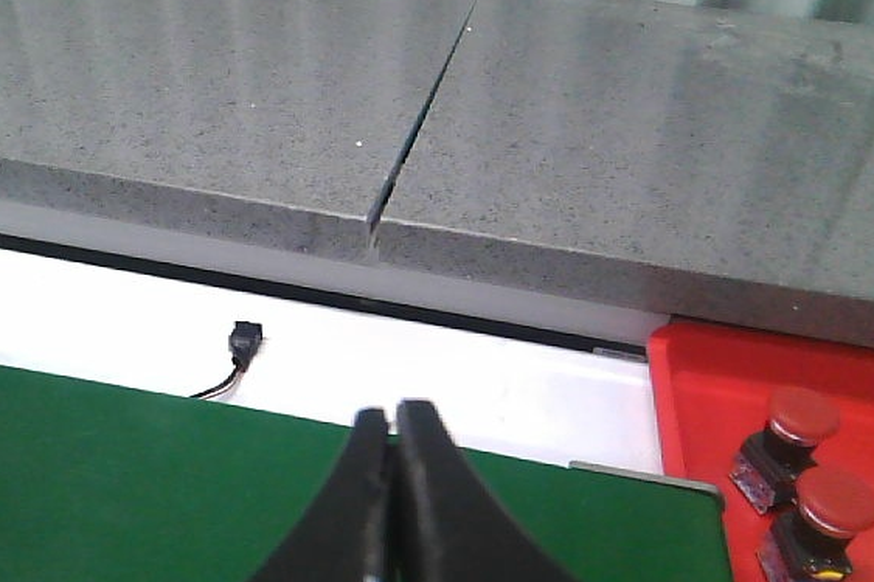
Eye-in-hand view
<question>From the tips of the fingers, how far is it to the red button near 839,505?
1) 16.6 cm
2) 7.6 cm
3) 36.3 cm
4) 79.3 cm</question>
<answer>3) 36.3 cm</answer>
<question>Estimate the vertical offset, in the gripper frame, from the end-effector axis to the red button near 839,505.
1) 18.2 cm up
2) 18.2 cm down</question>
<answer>2) 18.2 cm down</answer>
